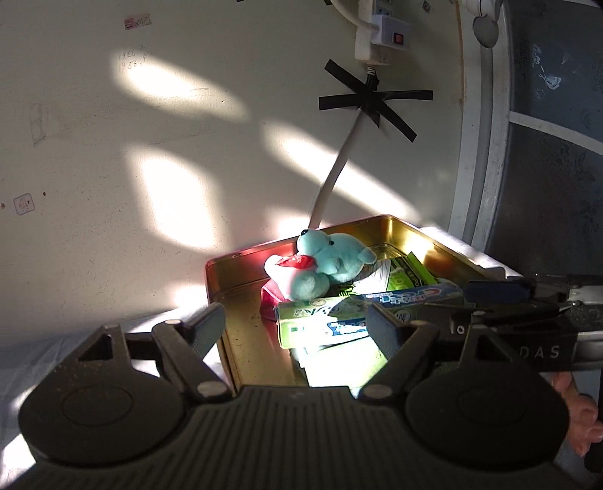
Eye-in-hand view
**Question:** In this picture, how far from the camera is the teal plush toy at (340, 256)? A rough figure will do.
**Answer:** around 29 centimeters

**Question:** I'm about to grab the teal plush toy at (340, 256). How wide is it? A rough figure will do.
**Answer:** around 8 centimeters

